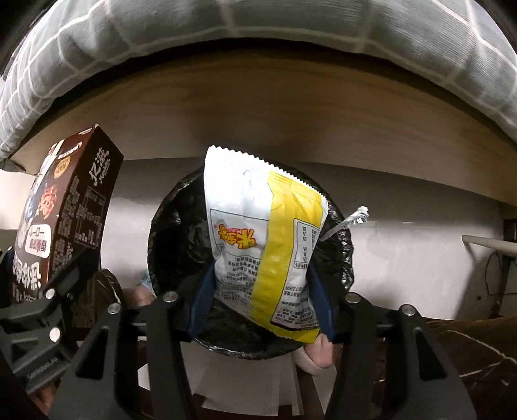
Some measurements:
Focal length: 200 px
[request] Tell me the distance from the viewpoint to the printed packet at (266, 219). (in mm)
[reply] 92
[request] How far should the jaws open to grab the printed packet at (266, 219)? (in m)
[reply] 0.052
